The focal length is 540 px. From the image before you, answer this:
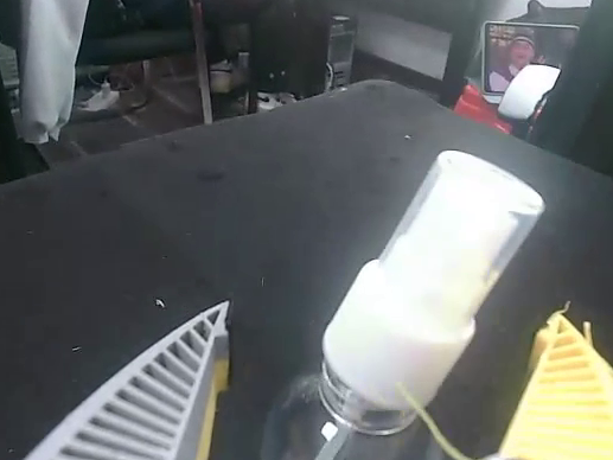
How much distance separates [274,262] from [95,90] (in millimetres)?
2036

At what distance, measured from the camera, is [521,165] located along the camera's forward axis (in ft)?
1.360

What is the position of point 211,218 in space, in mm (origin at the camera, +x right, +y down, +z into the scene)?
(-59, -7, 331)

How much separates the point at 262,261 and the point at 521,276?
0.146 m

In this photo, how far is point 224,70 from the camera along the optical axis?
2.042 m

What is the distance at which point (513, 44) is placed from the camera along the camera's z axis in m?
1.217

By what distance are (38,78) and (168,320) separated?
1.439 metres

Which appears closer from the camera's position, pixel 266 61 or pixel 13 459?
pixel 13 459

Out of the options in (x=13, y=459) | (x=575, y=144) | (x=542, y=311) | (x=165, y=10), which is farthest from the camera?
(x=165, y=10)

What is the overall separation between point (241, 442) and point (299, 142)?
0.857ft

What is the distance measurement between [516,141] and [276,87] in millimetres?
1705

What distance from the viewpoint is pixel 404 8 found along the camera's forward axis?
2246 millimetres

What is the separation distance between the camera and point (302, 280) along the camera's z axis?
0.292 m

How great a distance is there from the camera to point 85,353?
9.47 inches

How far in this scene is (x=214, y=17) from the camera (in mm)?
1780

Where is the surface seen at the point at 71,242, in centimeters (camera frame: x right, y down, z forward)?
(-13.3, 0.7, 30.3)

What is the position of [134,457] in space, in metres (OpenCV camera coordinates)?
(-0.026, 0.035, 0.083)

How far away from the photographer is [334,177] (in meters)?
0.384

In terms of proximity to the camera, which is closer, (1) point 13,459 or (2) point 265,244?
(1) point 13,459

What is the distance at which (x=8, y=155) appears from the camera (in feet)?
4.282

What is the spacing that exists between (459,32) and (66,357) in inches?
86.23

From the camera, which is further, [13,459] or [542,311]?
[542,311]

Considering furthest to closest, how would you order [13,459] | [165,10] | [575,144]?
[165,10]
[575,144]
[13,459]
